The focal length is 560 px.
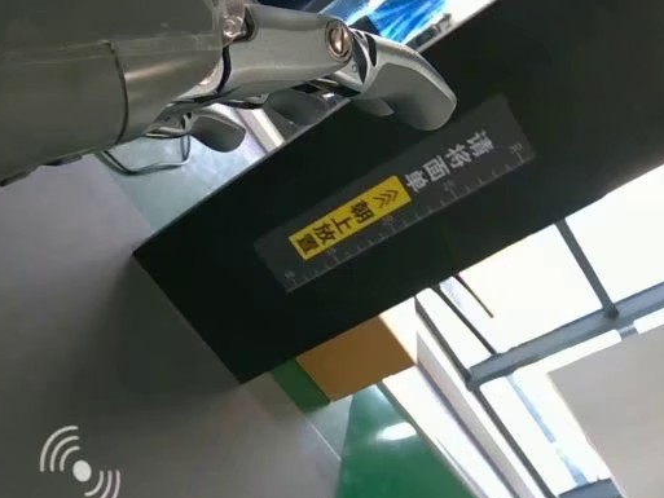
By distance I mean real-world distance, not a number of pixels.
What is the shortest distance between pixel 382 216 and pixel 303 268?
7.6cm

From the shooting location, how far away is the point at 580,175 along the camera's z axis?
0.38m

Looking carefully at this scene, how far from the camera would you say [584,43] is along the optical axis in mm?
344

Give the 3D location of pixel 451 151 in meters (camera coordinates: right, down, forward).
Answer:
(0.080, -0.066, 0.383)

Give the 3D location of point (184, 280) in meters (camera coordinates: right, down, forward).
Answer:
(-0.124, 0.026, 0.463)

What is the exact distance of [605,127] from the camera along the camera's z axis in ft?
1.19

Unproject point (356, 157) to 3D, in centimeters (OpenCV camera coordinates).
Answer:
(1.7, -6.5, 39.5)

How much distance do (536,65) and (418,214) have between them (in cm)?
12.3

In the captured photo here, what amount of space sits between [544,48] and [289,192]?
194 millimetres

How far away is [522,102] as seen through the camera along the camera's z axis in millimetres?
364

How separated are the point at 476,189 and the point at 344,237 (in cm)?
10.1

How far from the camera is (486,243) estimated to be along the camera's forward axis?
1.335 feet

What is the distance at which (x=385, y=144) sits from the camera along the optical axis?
38.8 cm

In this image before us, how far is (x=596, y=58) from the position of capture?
347mm

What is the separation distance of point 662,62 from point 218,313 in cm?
36.4

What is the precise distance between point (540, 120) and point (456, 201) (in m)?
0.07

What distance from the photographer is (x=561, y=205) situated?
0.39 m

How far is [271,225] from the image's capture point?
42.8cm
